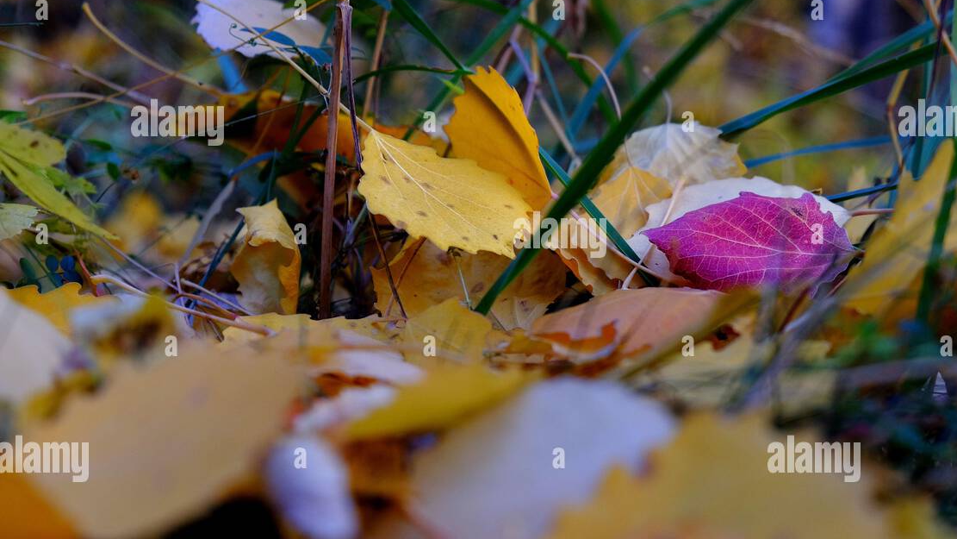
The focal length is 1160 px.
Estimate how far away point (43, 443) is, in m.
0.171
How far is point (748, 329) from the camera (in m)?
0.216
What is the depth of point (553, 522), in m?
0.168
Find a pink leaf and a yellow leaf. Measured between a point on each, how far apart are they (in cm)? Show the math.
Pink leaf: at (755, 242), depth ≈ 26.0 cm
Yellow leaf: at (717, 533), depth ≈ 16.8 cm
Difference across the image ≈ 4.9 cm
Depth difference = 26.0 - 16.8 = 9.2 cm
Straight-line distance = √(difference across the image² + depth difference²) = √(4.9² + 9.2²) = 10.4 cm
